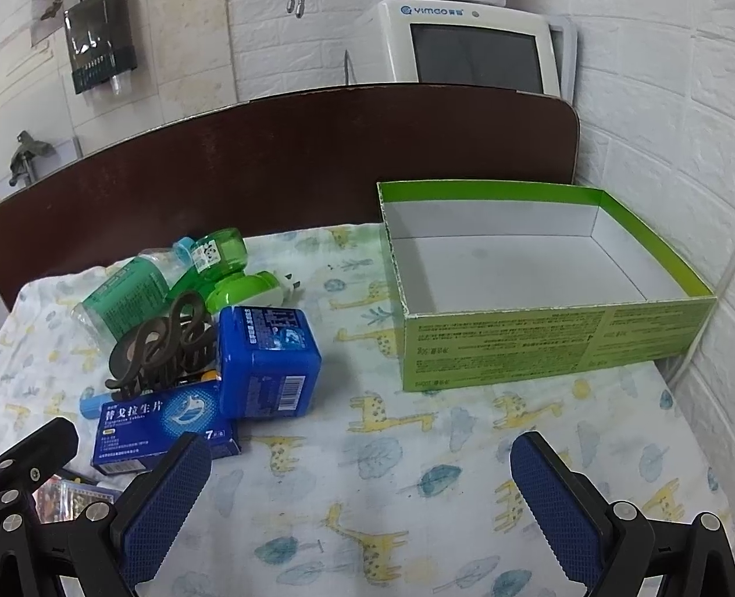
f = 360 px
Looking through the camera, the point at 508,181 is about 348 millimeters away.
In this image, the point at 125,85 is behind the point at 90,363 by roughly 309 millimeters.
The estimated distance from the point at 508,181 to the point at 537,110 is 93 millimeters.
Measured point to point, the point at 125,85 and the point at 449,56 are 724 millimeters apart.
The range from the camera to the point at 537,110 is 321 millimeters.
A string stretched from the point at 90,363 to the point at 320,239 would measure 271 millimeters.
